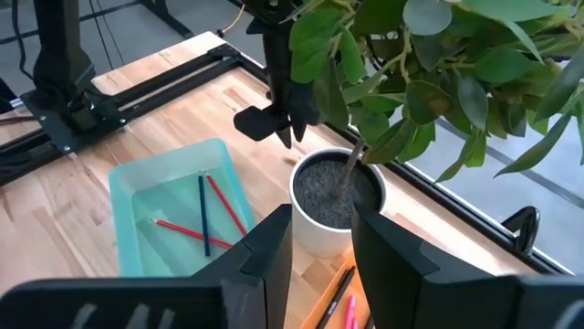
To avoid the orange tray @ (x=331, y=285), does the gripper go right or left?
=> Left
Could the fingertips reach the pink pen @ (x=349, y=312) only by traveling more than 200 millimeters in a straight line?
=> Yes
